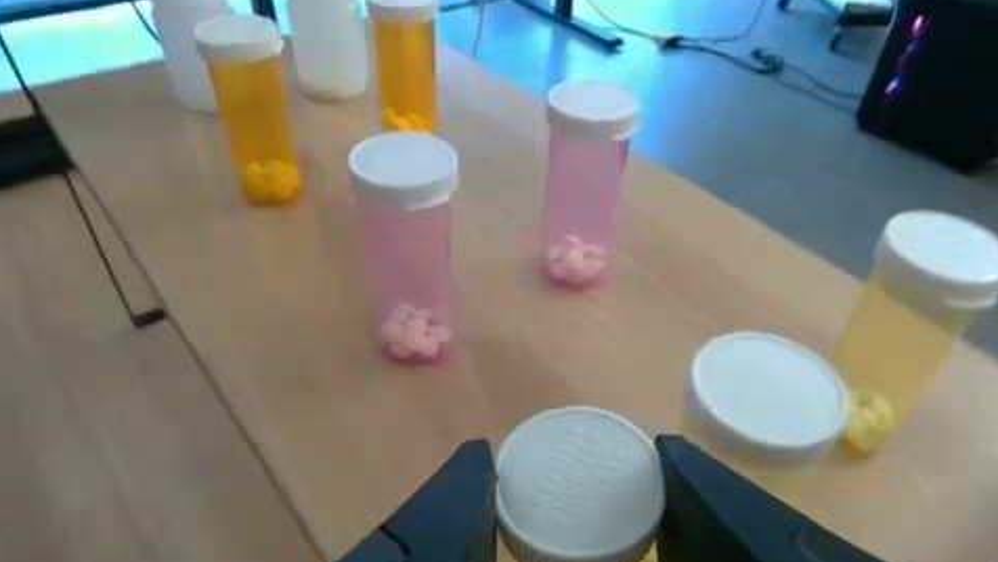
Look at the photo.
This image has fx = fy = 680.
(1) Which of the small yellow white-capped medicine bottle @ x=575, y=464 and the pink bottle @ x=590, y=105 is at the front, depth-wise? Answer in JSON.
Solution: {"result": "small yellow white-capped medicine bottle"}
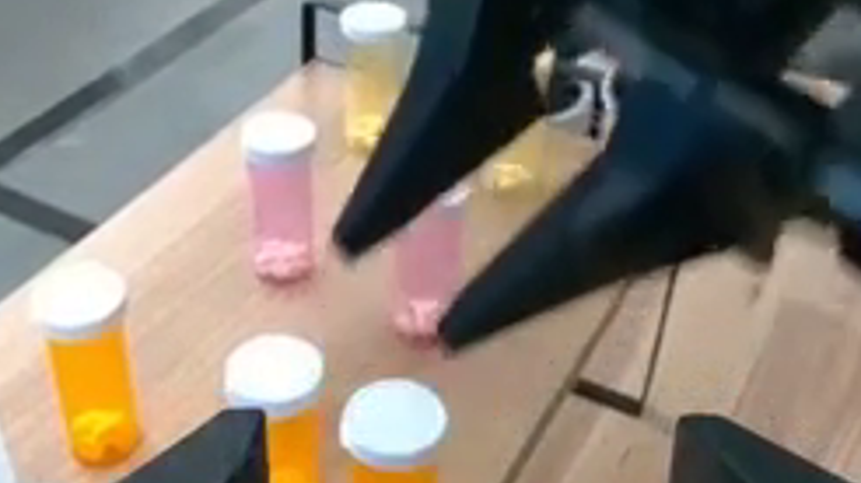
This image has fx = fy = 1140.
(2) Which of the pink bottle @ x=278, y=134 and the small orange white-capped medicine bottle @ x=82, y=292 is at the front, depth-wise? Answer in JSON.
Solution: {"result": "small orange white-capped medicine bottle"}
